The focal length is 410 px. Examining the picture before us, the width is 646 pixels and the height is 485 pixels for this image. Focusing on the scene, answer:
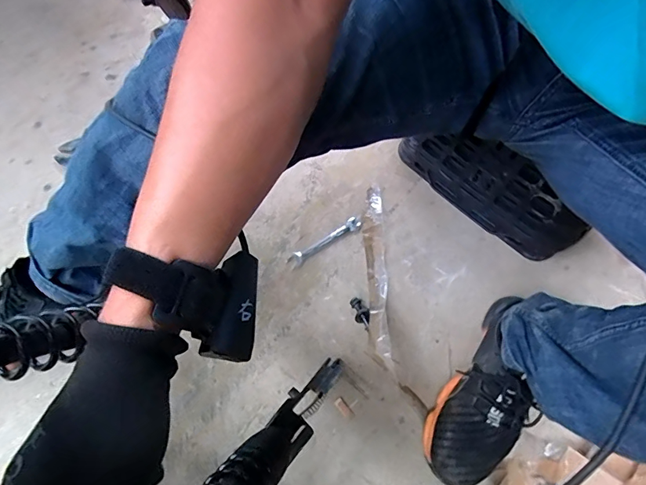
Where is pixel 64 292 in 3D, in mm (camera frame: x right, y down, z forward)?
(-316, 61, 506)

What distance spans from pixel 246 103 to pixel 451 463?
19.22 inches

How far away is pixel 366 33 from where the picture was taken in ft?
1.07

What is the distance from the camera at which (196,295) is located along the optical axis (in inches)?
8.94

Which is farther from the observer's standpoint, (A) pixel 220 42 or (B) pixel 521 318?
(B) pixel 521 318

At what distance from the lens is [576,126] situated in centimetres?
37.7

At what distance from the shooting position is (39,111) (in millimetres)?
754

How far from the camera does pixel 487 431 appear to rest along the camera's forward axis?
51.5cm

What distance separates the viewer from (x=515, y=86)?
39.6 centimetres

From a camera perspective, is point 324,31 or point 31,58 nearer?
point 324,31

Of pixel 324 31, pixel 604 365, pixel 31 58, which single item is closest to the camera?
pixel 324 31

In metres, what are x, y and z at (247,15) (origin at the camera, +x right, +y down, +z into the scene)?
(-0.041, -0.122, 0.222)

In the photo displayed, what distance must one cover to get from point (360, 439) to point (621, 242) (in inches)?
15.97

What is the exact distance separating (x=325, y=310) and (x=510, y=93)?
0.38 metres

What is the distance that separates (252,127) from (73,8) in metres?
0.90

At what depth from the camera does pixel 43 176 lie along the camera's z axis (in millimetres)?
701

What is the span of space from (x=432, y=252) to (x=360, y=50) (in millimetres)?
411

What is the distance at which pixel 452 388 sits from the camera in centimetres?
56.4

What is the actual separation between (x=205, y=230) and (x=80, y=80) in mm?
745

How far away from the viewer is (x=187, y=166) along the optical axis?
0.22 metres

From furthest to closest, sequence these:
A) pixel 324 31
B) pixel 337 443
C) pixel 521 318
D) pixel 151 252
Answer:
pixel 337 443
pixel 521 318
pixel 324 31
pixel 151 252

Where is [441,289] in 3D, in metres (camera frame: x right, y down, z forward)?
(0.184, 0.074, 0.644)
